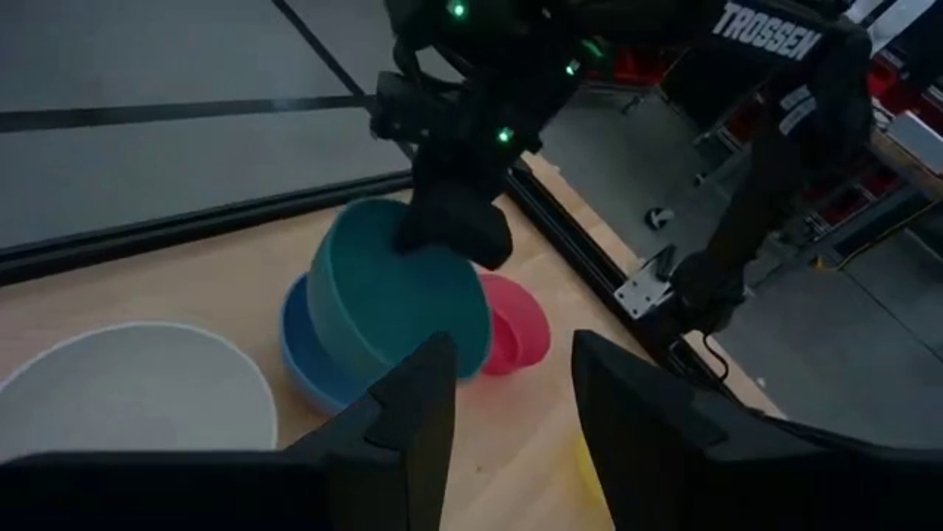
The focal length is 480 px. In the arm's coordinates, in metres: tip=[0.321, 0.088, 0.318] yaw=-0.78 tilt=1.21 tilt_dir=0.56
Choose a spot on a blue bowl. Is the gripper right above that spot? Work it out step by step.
Blue bowl: pixel (302, 362)
Spot straight below the gripper: below the image
Gap right in the image ≈ -0.013 m
Gap up in the image ≈ 0.142 m
Image right, in the arm's axes = (cos(yaw), sin(yaw)) = (cos(-0.78), sin(-0.78)) = (0.711, -0.703)
Image up, in the arm's axes = (-sin(yaw), cos(yaw)) = (0.703, 0.711)
Move = gap right × image right + gap up × image up = -0.013 × (0.711, -0.703) + 0.142 × (0.703, 0.711) = (0.091, 0.110) m
Goal = tip + move = (0.321, 0.088) + (0.091, 0.110) = (0.412, 0.198) m
Length of the move = √(0.091² + 0.110²) = 0.143 m
Lined up (within 0.02 m)? 0.143 ≥ 0.02, so no
